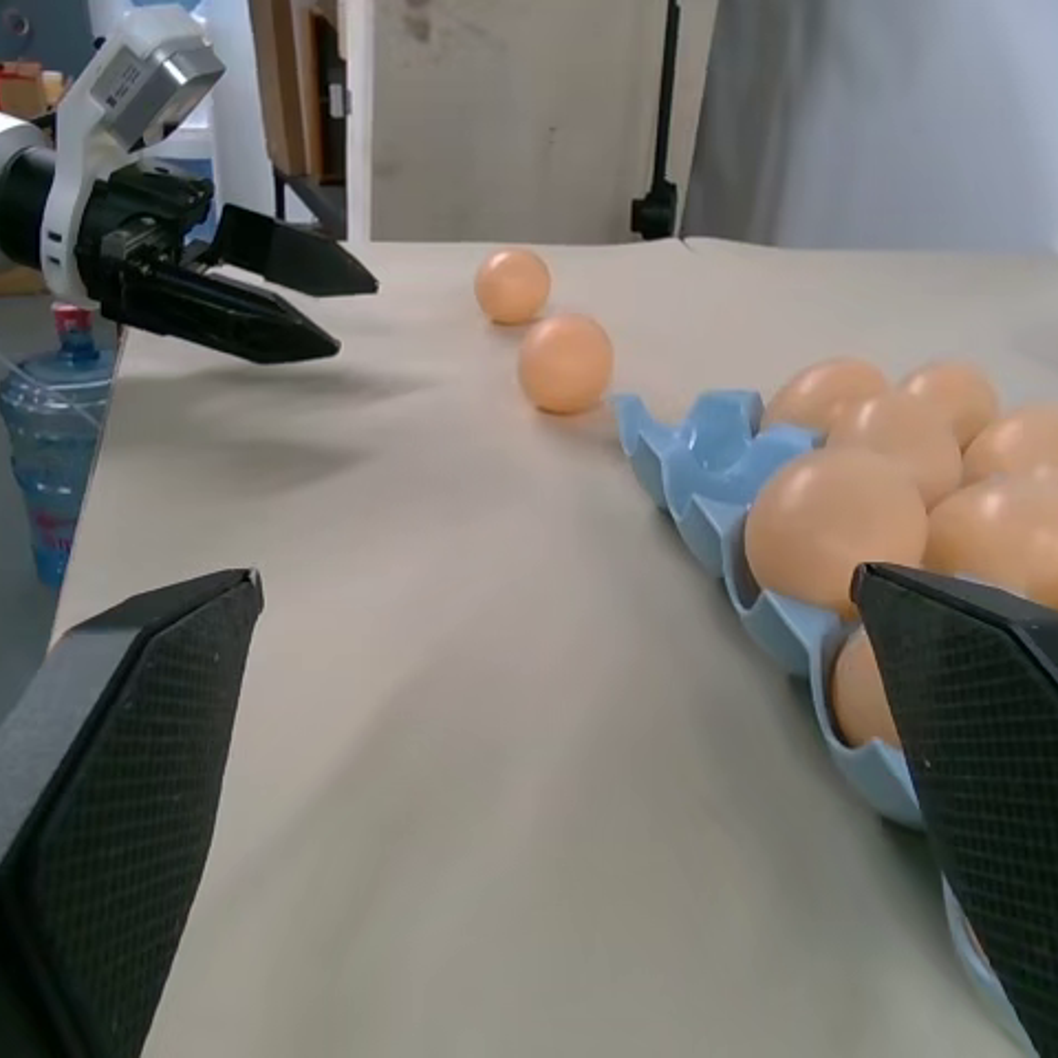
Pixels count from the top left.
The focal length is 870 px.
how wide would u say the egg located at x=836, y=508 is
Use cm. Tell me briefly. Width-wise, the egg located at x=836, y=508 comes in at 4.0 centimeters.
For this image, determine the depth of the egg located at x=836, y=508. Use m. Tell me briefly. The estimated depth of the egg located at x=836, y=508 from the camera is 0.204 meters.
